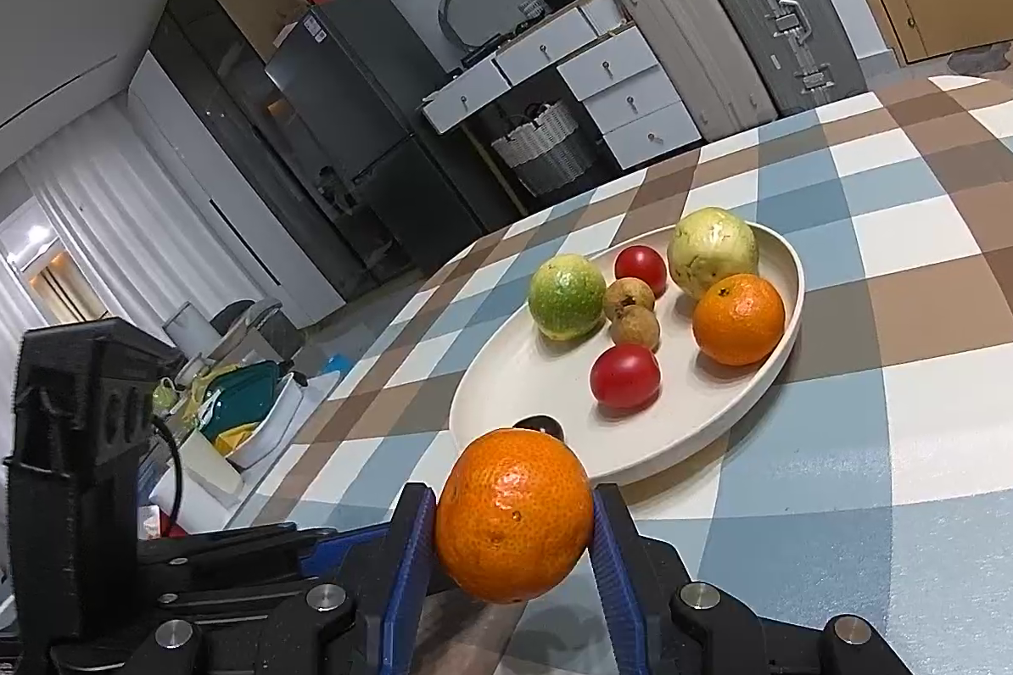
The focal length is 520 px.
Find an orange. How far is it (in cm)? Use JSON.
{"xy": [516, 505], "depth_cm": 10.5}
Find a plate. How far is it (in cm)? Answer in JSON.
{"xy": [520, 376], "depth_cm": 31.8}
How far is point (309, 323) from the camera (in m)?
3.58
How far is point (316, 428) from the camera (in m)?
0.49
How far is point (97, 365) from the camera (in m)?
0.11
